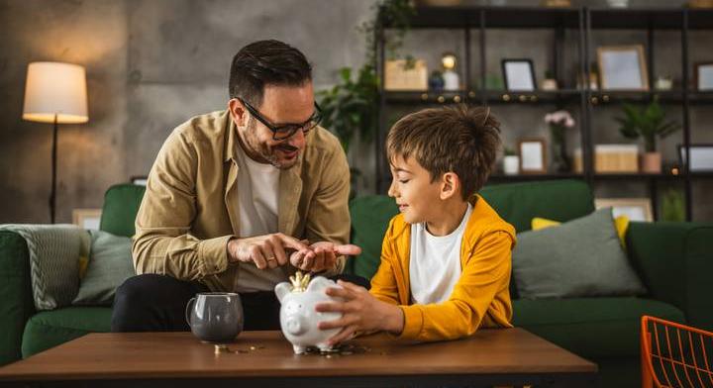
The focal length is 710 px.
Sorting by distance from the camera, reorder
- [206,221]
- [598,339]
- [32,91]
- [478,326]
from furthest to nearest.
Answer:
1. [32,91]
2. [598,339]
3. [206,221]
4. [478,326]

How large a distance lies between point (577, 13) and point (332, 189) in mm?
3216

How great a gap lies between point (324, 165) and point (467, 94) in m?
2.67

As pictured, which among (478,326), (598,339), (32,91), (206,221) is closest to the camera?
(478,326)

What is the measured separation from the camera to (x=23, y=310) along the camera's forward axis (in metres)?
2.42

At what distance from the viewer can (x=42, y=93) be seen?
4.01m

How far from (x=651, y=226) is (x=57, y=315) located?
2194mm

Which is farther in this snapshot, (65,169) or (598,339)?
(65,169)

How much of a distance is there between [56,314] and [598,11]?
12.1 ft

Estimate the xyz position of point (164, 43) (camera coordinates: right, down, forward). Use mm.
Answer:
(-1251, -986, 4617)

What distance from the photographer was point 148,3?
4.62m

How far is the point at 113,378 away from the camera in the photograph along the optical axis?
40.1 inches

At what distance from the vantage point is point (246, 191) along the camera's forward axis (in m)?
1.97

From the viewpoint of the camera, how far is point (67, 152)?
452cm

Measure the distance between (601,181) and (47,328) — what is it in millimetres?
3650

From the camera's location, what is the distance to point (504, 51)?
15.9 ft

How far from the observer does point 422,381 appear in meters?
1.03

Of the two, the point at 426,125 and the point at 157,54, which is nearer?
the point at 426,125

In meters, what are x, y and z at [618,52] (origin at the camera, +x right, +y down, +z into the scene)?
(1.76, -0.95, 4.76)

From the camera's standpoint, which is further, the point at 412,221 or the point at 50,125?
the point at 50,125

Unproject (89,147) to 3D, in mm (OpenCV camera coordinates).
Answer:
(-1711, -295, 4535)

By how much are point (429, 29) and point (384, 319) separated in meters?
3.87

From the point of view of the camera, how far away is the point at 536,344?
1.24 metres
